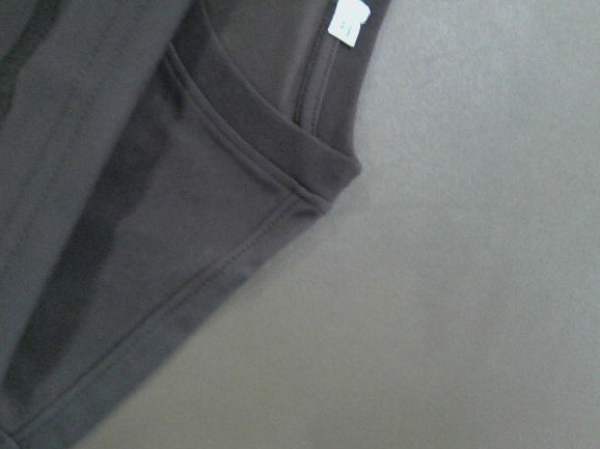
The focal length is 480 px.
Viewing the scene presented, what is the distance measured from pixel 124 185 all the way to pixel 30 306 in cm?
4.9

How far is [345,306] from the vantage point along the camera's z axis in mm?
186

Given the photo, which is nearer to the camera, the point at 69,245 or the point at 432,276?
the point at 69,245

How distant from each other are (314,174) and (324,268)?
3.6 centimetres

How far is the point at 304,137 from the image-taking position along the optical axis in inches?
7.14

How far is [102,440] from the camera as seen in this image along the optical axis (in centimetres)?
16.5

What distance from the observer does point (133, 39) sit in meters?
0.165

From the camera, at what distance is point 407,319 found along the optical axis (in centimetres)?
19.2

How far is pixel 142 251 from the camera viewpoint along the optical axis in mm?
168

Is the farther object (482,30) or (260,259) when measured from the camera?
(482,30)

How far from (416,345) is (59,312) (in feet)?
0.434

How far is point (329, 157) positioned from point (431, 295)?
7.0cm

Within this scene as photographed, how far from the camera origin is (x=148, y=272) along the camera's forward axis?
16.8 centimetres

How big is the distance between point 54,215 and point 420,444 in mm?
160

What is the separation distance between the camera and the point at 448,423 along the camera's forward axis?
0.637 ft

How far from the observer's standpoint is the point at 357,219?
18.9 centimetres

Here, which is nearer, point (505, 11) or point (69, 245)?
point (69, 245)

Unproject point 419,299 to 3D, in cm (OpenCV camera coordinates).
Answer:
(4.8, 3.0, 19.4)

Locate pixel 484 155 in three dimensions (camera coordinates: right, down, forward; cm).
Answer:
(7.8, -3.0, 20.3)

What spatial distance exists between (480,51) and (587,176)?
0.246 ft

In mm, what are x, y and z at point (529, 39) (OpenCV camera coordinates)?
(102, -82, 211)
